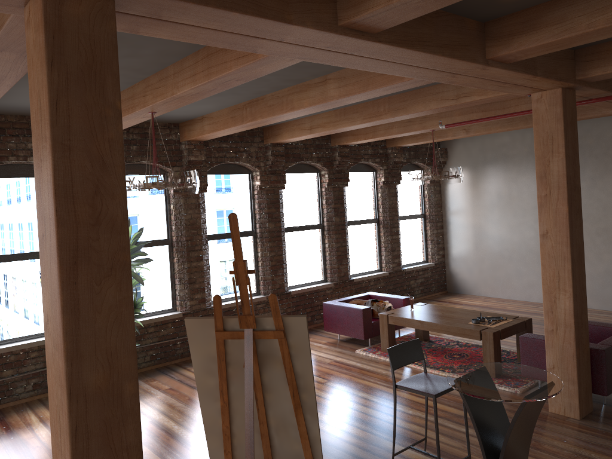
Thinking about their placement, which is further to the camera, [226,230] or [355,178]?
[355,178]

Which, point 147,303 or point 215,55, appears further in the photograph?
point 147,303

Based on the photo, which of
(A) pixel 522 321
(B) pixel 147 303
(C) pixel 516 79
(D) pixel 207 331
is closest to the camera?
(D) pixel 207 331

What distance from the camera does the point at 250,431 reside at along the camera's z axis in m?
2.81

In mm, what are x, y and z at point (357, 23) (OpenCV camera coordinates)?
(276, -985, 2864)

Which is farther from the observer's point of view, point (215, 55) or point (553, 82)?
point (553, 82)

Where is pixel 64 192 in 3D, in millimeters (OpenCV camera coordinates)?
(-955, -49, 2091)

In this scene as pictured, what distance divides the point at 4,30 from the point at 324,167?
6943mm

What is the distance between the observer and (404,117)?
647cm

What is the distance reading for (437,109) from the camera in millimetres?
5971

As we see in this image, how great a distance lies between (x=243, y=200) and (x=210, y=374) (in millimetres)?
5598

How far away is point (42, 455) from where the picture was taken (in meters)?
4.83

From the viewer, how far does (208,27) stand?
2.67 metres

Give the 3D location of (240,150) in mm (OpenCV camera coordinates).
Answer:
(-1017, -841, 8231)

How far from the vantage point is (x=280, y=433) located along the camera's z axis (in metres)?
3.08

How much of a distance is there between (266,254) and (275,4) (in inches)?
245

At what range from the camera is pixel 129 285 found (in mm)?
2247

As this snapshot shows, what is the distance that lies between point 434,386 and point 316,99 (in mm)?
2869

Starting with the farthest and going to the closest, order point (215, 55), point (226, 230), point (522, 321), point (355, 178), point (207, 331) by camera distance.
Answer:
point (355, 178), point (226, 230), point (522, 321), point (215, 55), point (207, 331)

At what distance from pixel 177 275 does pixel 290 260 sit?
6.99 ft

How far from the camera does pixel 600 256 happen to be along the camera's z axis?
9096 mm

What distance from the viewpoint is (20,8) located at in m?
2.28

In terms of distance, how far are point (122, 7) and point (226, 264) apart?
6.19 meters
